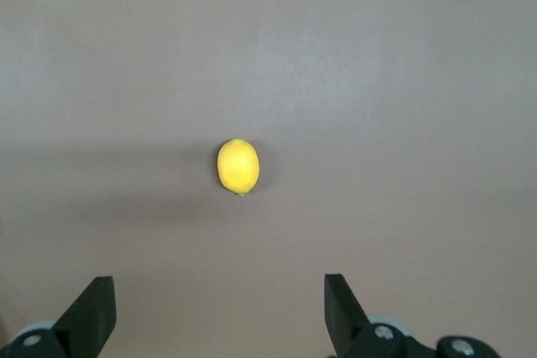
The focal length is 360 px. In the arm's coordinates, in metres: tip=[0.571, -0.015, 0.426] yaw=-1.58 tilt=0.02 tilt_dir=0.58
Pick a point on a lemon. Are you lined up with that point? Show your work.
Lemon: pixel (238, 167)
Spot straight below the gripper: (236, 166)
Gap right in the image ≈ 0.004 m
Gap up in the image ≈ -0.002 m
Image right, in the arm's axes = (cos(yaw), sin(yaw)) = (cos(-1.58), sin(-1.58)) = (-0.009, -1.000)
Image up, in the arm's axes = (-sin(yaw), cos(yaw)) = (1.000, -0.009)
Move = gap right * image right + gap up * image up = 0.004 * (-0.009, -1.000) + (-0.002) * (1.000, -0.009) = (-0.002, -0.004) m
Target = tip + move = (0.571, -0.015) + (-0.002, -0.004) = (0.569, -0.019) m
Distance to move = sqrt((-0.002)^2 + (-0.004)^2) = 0.004 m
Lined up (within 0.02 m)? 0.004 < 0.02, so yes
